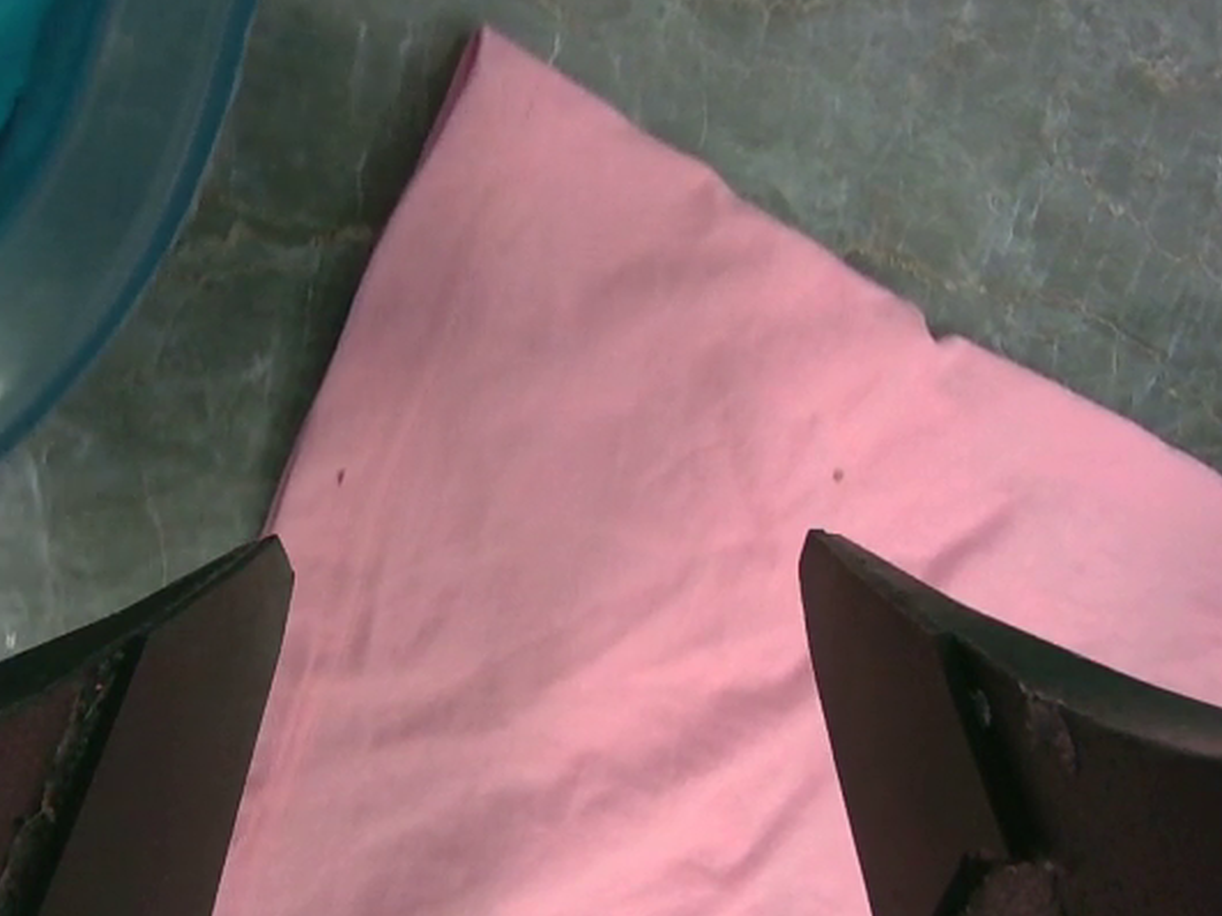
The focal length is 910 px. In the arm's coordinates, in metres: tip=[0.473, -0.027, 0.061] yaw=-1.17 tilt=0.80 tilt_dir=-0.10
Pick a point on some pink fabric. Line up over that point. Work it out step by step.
Pink fabric: at (541, 774)
Going straight down, the gripper lands at: (448, 496)
Error right in the image ≈ 0.022 m
Error up in the image ≈ -0.072 m
Image right, in the arm's axes = (cos(yaw), sin(yaw)) = (cos(-1.17), sin(-1.17)) = (0.390, -0.921)
Image up, in the arm's axes = (-sin(yaw), cos(yaw)) = (0.921, 0.390)
Move = error right × image right + error up × image up = 0.022 × (0.390, -0.921) + (-0.072) × (0.921, 0.390) = (-0.058, -0.048) m
Goal = tip + move = (0.473, -0.027) + (-0.058, -0.048) = (0.415, -0.075) m
Distance to move = √((-0.058)² + (-0.048)²) = 0.075 m
Lined up to begin with (within 0.02 m)? 0.075 ≥ 0.02, so no
